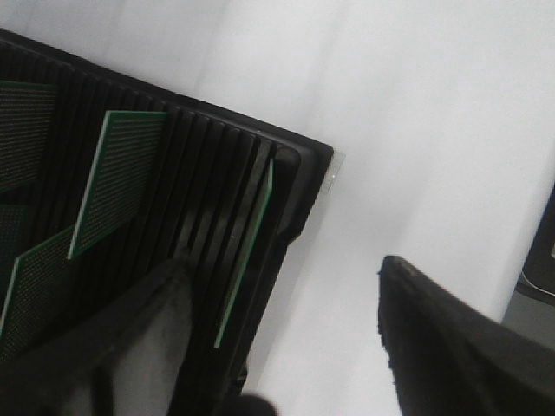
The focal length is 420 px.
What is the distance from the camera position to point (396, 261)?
4.45 inches

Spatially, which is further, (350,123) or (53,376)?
(350,123)

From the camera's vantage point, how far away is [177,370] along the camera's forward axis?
114 millimetres

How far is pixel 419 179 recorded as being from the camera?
0.227 meters

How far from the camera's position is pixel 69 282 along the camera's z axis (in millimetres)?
244

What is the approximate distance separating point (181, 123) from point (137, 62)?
80 millimetres

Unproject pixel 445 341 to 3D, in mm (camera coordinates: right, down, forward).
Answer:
(32, 29, 82)

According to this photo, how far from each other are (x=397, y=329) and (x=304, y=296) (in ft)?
0.462

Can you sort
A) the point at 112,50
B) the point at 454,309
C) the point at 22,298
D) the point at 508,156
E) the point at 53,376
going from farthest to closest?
the point at 112,50 → the point at 508,156 → the point at 22,298 → the point at 454,309 → the point at 53,376

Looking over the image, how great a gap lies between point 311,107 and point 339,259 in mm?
88

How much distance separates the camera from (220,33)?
0.265 metres

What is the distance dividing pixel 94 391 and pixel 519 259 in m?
0.208

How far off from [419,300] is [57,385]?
0.070 metres

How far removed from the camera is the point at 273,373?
0.246 metres

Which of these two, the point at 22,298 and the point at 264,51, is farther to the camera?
the point at 264,51

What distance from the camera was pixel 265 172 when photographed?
0.214 m

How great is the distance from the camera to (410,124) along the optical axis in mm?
229

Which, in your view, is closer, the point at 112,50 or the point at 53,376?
the point at 53,376

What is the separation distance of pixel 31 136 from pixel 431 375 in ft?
0.777

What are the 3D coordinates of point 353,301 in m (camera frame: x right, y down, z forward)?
(0.041, 0.062, 0.234)

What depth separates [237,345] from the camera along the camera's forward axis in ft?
0.740

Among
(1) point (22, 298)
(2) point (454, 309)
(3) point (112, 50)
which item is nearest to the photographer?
(2) point (454, 309)

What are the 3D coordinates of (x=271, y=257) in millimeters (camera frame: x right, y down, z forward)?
(-3, 36, 221)
